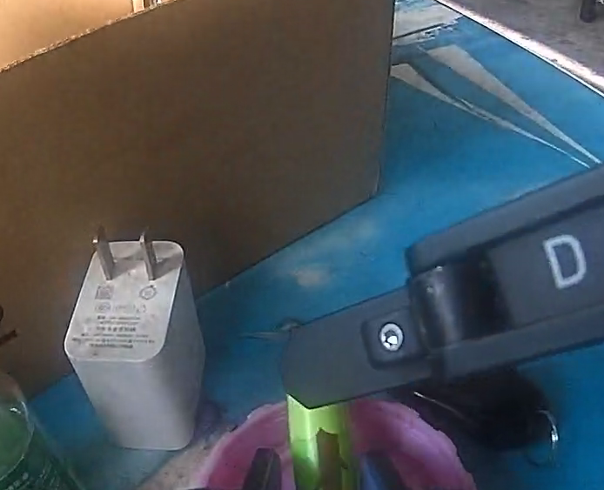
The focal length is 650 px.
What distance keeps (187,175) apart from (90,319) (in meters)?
0.056

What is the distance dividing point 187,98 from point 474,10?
1.565 metres

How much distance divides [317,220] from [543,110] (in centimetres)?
15.5

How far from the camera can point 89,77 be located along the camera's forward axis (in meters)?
0.157

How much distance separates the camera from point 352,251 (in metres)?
0.250

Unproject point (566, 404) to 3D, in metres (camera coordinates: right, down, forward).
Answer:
(0.086, 0.051, 0.195)

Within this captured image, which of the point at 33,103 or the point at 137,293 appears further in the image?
the point at 137,293

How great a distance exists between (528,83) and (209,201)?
8.78 inches

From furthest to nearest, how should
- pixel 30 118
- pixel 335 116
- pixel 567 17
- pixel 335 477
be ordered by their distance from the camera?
1. pixel 567 17
2. pixel 335 116
3. pixel 30 118
4. pixel 335 477

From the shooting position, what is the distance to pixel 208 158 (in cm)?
20.1

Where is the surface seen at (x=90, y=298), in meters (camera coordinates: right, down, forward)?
(-0.058, 0.014, 0.172)

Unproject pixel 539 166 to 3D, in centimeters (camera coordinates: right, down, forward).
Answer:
(11.0, -3.8, 29.0)

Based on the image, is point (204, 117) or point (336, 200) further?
point (336, 200)

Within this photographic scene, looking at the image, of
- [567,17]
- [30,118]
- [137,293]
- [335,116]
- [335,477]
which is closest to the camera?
[335,477]

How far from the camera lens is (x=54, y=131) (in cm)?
15.9

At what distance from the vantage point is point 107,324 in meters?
0.166

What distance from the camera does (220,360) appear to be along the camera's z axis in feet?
0.702

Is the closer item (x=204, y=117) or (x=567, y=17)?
(x=204, y=117)

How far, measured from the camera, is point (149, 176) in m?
0.189

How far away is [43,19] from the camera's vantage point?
34.2cm

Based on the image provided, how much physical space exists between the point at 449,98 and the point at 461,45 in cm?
7.0

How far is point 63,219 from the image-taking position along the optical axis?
176 millimetres
